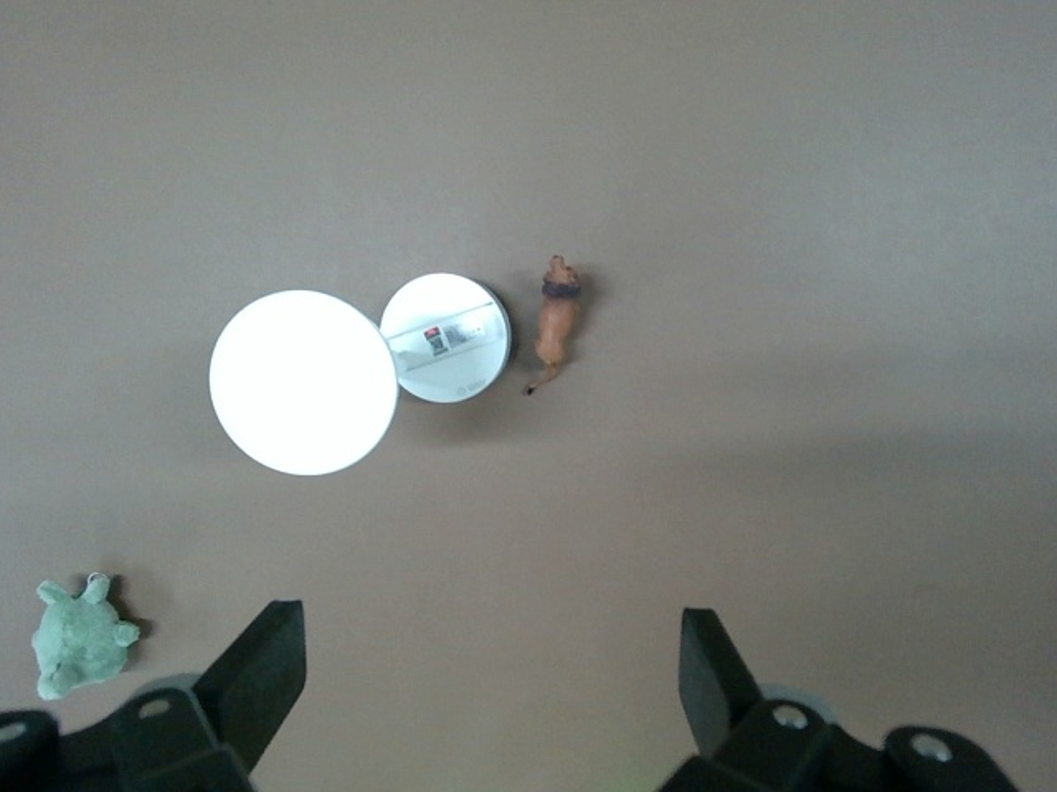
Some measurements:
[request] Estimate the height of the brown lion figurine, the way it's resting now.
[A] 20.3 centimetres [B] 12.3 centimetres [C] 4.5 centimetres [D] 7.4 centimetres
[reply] [D] 7.4 centimetres
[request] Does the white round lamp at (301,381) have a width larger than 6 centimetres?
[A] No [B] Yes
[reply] [B] Yes
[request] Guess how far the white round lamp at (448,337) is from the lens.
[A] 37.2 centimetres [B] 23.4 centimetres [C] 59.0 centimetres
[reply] [C] 59.0 centimetres
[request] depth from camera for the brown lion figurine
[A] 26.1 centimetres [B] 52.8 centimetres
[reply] [B] 52.8 centimetres
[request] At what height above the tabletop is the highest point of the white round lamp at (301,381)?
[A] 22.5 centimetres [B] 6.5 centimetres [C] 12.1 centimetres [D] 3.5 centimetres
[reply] [A] 22.5 centimetres
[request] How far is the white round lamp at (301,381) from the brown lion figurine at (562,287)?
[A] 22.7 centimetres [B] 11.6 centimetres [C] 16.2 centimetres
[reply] [A] 22.7 centimetres
